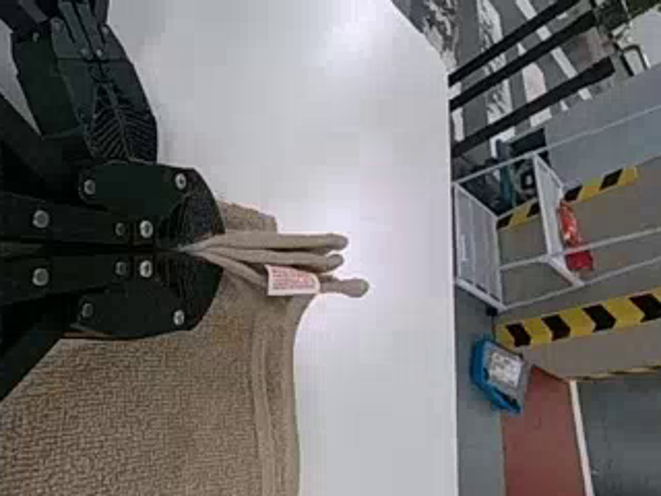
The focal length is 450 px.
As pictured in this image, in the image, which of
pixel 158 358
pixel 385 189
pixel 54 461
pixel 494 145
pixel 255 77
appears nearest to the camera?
pixel 54 461

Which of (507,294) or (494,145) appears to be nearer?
(507,294)

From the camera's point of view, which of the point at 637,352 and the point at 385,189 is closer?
the point at 385,189

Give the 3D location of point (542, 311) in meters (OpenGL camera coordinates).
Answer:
(0.969, -0.288, -1.960)

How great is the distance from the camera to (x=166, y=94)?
0.329m

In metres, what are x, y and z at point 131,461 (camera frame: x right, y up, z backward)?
(-0.095, -0.103, -0.225)

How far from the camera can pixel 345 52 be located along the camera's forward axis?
0.499 m

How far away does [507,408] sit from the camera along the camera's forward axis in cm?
187.1

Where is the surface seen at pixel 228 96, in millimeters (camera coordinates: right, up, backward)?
(-80, 121, -366)

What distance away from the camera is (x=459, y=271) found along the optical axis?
6.449 ft

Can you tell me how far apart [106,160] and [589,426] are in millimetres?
3083

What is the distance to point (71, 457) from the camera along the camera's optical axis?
21.0 cm

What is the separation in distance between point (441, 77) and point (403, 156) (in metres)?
0.215

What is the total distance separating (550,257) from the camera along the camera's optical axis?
1644 millimetres

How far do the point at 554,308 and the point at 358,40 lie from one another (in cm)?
177.7

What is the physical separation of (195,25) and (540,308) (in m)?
1.979

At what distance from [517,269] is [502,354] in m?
0.447

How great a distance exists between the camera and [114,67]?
10.06 inches

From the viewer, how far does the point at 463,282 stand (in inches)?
76.96

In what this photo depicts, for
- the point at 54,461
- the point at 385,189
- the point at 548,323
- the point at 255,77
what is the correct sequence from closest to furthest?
the point at 54,461 → the point at 255,77 → the point at 385,189 → the point at 548,323

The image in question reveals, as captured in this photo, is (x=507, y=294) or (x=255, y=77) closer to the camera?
(x=255, y=77)

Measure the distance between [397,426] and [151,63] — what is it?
33.5 cm

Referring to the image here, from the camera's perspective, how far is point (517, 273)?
210.3 centimetres
